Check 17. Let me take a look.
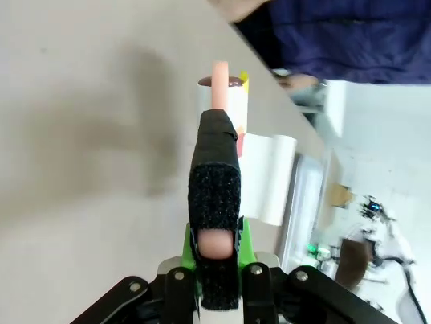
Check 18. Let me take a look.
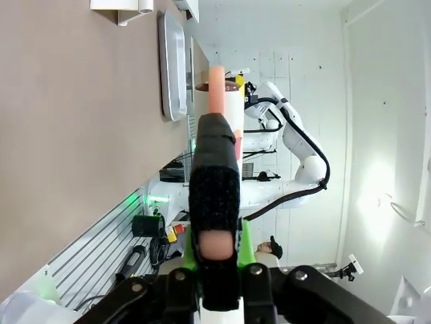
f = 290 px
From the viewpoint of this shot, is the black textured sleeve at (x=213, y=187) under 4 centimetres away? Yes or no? No
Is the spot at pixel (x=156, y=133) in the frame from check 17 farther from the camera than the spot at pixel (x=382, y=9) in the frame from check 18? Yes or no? No
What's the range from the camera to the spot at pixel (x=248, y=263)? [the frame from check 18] 11.3 centimetres
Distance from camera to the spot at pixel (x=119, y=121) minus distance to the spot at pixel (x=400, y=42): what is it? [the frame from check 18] -159.2 centimetres
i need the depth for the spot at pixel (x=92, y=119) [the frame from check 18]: 44.0 centimetres
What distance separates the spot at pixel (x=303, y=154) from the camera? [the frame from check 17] 74.9 centimetres
